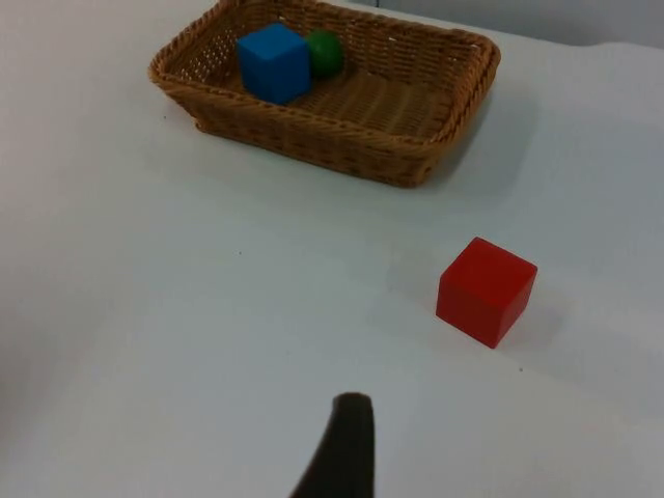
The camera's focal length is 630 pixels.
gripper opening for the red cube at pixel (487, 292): 65 mm
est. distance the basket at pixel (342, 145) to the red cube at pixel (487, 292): 188 mm
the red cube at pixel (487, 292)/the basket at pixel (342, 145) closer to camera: The red cube
